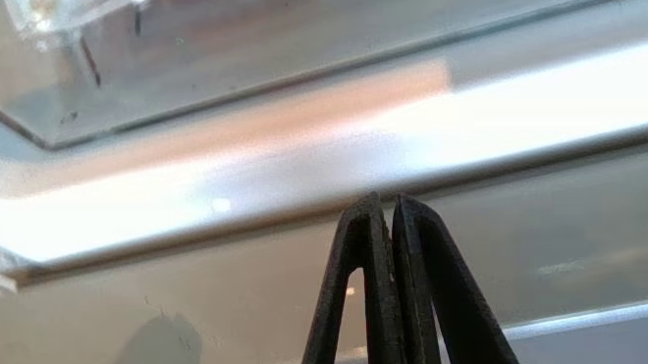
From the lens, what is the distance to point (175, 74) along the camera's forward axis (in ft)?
0.852

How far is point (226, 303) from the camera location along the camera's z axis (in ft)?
0.883

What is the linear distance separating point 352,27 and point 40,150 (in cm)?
13.4

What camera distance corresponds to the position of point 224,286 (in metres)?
0.273

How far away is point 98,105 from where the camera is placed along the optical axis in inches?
10.29

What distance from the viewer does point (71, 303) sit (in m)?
0.292

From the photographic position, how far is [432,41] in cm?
23.3

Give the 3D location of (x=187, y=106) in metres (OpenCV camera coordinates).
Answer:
(-0.054, -0.029, 0.256)

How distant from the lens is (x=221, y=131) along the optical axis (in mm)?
246

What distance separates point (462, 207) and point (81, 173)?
0.153 m

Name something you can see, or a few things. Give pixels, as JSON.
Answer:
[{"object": "fridge ledge", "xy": [392, 136]}]

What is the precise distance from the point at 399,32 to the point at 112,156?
12.1 cm

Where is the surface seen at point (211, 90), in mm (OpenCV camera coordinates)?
(-44, -35, 253)

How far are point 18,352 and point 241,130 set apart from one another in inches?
5.99

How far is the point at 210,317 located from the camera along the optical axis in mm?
269
